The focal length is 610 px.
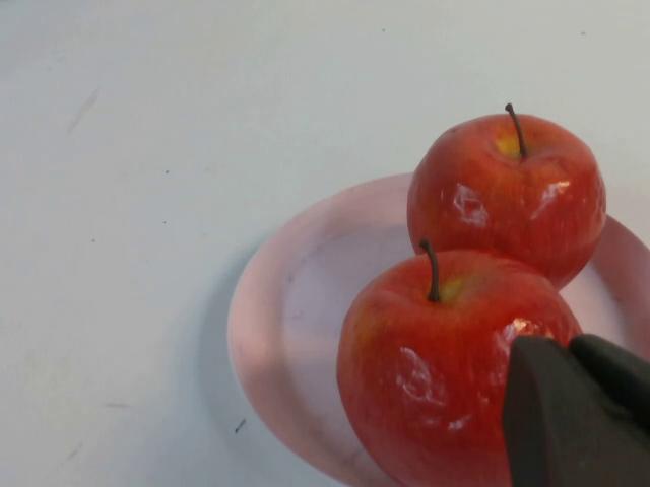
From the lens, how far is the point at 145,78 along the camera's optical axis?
18.55 inches

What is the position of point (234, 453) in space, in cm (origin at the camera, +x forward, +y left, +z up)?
(24.7, 3.5, -8.1)

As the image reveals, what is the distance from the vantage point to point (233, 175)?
14.79 inches

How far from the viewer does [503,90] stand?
0.417 metres

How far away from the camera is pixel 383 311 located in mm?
189

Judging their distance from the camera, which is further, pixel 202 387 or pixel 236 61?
pixel 236 61

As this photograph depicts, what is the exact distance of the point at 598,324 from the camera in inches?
10.66

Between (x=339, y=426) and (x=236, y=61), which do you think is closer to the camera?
(x=339, y=426)

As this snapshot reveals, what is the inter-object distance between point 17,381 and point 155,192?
135 mm

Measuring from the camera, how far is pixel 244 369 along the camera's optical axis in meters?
0.257

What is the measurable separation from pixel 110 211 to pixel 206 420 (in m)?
0.158

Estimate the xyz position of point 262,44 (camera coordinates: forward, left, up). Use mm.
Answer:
(496, 47, 167)

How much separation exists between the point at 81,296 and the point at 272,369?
0.117 metres

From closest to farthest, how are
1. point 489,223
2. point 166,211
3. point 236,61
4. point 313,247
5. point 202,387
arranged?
point 489,223
point 202,387
point 313,247
point 166,211
point 236,61

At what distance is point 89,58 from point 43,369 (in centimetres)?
31.1

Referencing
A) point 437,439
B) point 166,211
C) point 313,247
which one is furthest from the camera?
point 166,211

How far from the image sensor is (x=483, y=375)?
0.167m

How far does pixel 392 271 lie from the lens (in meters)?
0.209

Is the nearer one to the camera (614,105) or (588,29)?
(614,105)

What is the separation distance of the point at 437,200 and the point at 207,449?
0.447 feet

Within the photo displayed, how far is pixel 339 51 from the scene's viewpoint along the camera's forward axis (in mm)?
477

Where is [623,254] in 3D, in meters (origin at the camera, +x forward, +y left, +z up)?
(0.281, -0.137, -0.001)

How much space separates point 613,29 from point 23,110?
17.41 inches
